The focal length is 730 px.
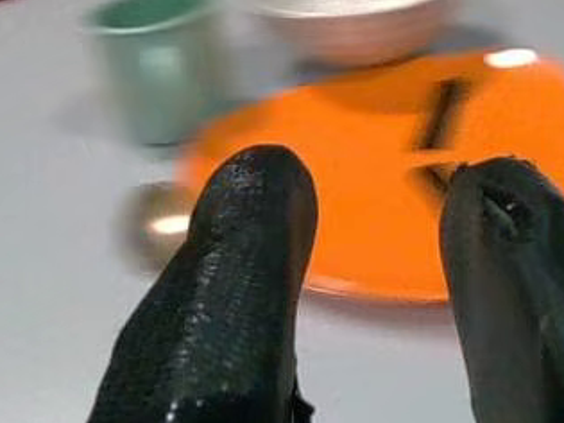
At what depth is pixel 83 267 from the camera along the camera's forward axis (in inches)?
14.30

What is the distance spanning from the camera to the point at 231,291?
0.224ft

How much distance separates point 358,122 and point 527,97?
0.333ft

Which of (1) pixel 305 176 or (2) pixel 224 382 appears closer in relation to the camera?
(2) pixel 224 382

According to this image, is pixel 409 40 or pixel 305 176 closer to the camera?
pixel 305 176

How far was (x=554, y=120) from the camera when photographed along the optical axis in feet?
1.309

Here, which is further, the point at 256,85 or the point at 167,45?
the point at 256,85

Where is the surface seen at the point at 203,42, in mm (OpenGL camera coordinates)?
(-46, 98, -419)

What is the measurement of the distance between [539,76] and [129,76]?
9.73 inches

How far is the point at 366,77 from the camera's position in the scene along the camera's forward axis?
1.542 feet

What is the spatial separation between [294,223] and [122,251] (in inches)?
11.64

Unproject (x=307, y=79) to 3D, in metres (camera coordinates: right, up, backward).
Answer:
(0.018, 0.092, -0.505)

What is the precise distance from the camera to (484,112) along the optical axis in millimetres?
422

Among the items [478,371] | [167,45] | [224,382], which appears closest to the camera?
[224,382]

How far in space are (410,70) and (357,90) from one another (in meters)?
0.038

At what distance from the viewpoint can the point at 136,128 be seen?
450 mm

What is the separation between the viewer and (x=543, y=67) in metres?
0.439

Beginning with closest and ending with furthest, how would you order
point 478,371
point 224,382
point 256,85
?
point 224,382 < point 478,371 < point 256,85

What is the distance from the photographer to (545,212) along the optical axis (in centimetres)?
7.8

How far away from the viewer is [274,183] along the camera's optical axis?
3.42 inches

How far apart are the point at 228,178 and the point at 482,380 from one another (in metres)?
0.038

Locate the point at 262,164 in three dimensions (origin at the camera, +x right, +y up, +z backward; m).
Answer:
(-0.002, 0.006, -0.091)
